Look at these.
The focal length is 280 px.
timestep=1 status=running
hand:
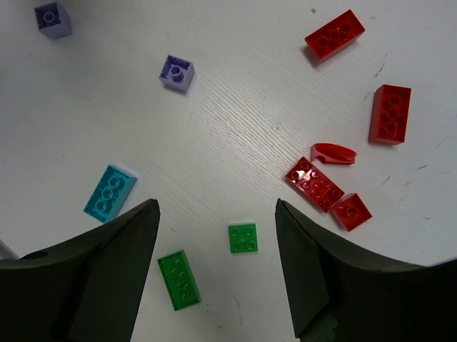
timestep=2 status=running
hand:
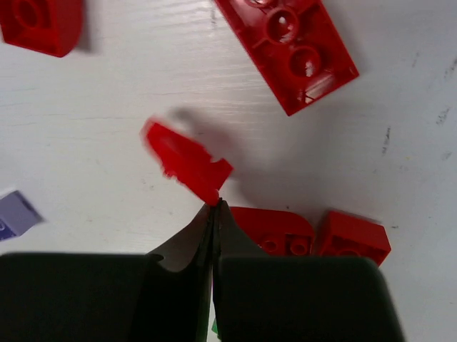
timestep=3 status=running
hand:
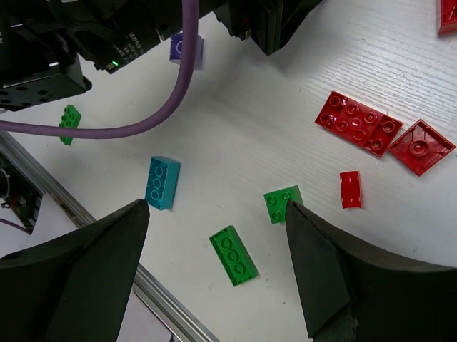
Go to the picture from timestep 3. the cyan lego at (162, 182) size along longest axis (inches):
2.7
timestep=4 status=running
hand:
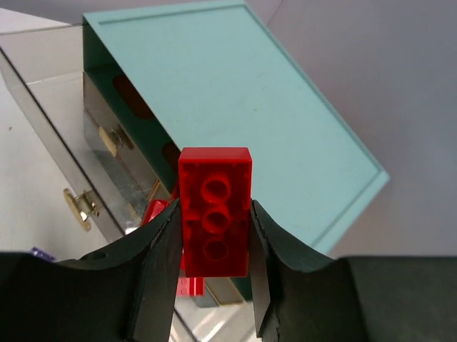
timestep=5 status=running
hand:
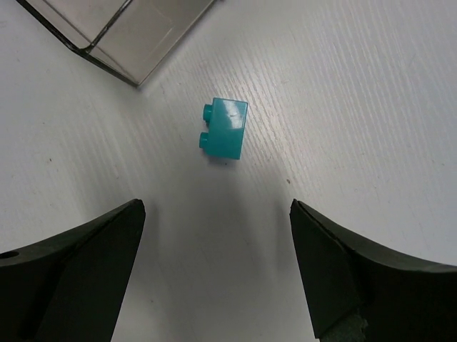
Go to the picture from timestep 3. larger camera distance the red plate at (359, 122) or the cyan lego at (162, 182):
cyan lego
